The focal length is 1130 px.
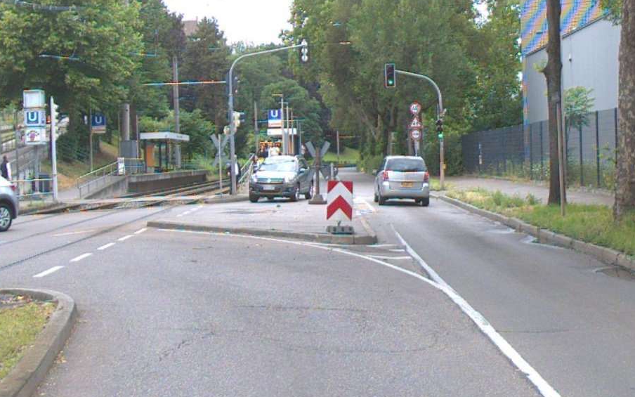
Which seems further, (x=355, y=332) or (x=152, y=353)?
(x=355, y=332)

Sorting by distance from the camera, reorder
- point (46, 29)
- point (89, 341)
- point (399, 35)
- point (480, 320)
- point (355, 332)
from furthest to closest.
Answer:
point (399, 35)
point (46, 29)
point (480, 320)
point (355, 332)
point (89, 341)

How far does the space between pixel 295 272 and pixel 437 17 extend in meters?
52.5

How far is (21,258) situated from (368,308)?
8401mm

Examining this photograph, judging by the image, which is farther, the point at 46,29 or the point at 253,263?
the point at 46,29

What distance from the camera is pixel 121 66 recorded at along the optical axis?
59767mm

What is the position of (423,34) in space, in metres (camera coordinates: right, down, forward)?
(6.34, -9.31, 67.41)

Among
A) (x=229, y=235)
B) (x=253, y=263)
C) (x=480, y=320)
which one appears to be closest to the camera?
(x=480, y=320)

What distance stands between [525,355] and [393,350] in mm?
1061

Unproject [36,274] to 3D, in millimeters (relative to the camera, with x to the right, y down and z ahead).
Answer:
(-3799, 978, 15529)

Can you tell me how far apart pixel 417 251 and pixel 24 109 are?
44578 mm

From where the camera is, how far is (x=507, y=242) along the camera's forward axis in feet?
72.9

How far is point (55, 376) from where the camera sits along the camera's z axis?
804 cm

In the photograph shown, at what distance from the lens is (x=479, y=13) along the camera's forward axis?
72.8 meters

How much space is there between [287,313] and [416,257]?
7.41 m

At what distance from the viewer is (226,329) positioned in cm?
1032

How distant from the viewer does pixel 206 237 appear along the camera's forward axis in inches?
881

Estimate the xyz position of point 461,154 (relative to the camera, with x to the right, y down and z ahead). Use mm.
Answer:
(9741, -2831, 76248)

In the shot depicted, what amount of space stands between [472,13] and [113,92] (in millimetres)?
24598

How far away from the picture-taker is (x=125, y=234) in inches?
949

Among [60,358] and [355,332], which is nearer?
[60,358]

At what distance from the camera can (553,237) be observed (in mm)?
22892

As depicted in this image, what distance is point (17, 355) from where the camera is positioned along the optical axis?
27.2 feet
